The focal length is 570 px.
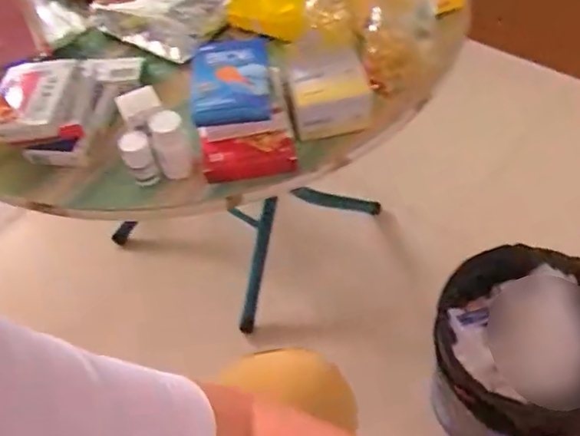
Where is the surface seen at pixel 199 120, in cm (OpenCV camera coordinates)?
(-7.9, -8.6, 49.8)

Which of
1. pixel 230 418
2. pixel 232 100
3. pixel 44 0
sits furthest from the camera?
pixel 44 0

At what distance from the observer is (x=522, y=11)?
1154 mm

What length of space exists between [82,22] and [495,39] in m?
0.90

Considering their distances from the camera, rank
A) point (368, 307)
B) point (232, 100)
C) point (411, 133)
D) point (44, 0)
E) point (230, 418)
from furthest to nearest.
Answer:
point (411, 133), point (368, 307), point (44, 0), point (232, 100), point (230, 418)

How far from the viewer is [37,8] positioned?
703 mm

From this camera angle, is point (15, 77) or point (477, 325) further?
point (477, 325)

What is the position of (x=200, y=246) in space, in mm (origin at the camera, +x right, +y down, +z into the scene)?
(-167, 52, 1056)

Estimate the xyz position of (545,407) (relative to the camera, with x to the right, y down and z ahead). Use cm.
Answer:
(28.9, 21.3, 63.9)

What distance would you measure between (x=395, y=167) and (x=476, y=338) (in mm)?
671

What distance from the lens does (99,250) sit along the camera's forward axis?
1.06m

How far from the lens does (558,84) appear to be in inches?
51.67

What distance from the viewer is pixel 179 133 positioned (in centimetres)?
49.4

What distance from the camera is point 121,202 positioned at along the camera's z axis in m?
0.51

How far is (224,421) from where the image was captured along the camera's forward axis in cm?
33.7

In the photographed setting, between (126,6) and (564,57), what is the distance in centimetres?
99.9

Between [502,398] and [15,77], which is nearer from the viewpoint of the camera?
[15,77]

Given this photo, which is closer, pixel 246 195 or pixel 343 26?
pixel 246 195

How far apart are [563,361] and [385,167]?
0.74 meters

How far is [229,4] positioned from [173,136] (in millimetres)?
211

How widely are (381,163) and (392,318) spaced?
0.48m

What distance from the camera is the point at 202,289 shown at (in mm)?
1052

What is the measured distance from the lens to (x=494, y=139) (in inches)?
52.40
